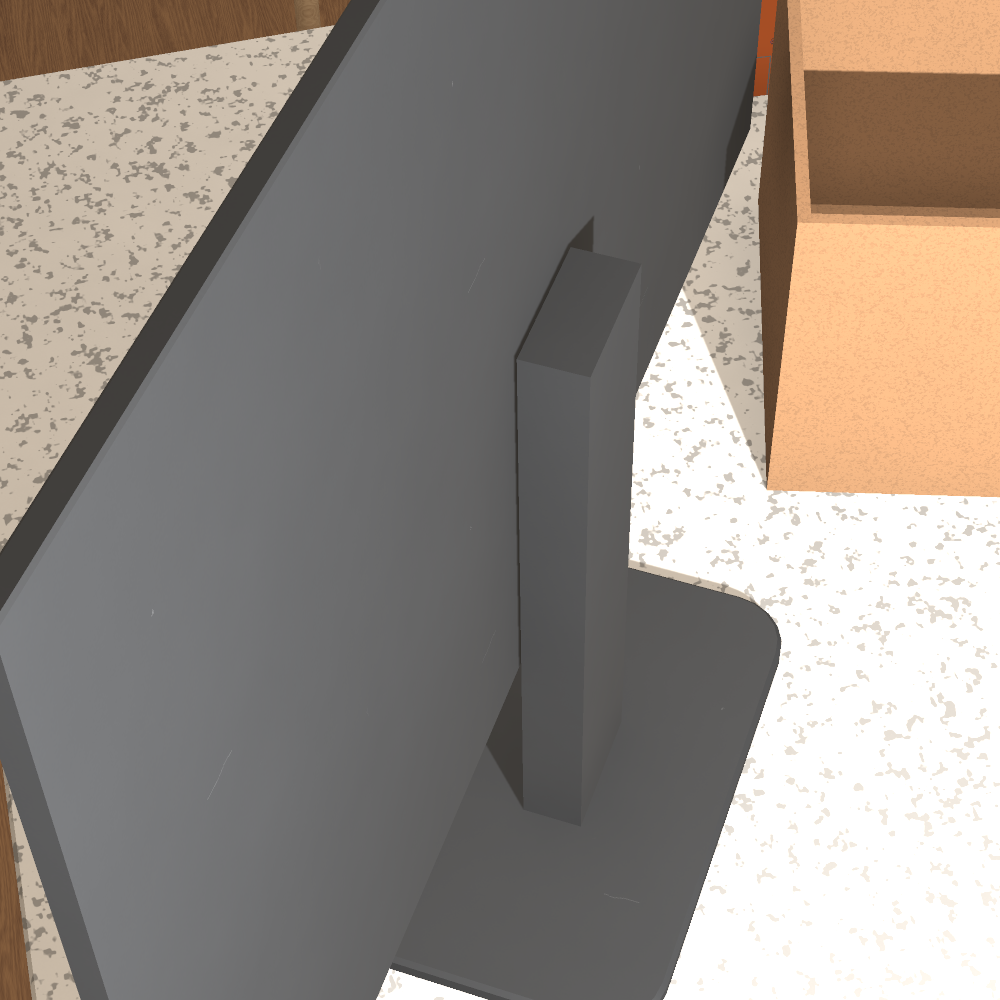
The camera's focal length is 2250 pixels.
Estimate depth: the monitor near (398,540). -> Relative to the camera, the monitor near (398,540) sits at a depth of 65.2 cm.
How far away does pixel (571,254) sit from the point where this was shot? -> Looking through the camera, pixel (571,254) is about 75.7 cm away.
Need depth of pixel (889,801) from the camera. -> The z-distance from the camera to pixel (889,801) is 94.5 cm.
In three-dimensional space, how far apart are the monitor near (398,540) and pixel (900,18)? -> Straight-line distance, the monitor near (398,540) to pixel (900,18): 54.2 cm.
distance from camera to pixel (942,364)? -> Measured from the camera, pixel (942,364) is 98.5 cm away.
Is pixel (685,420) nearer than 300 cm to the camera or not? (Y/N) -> Y
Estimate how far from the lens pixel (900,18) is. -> From the viewpoint of this photo, pixel (900,18) is 108.2 cm away.
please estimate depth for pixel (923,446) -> The photo places pixel (923,446) at a depth of 102.6 cm.
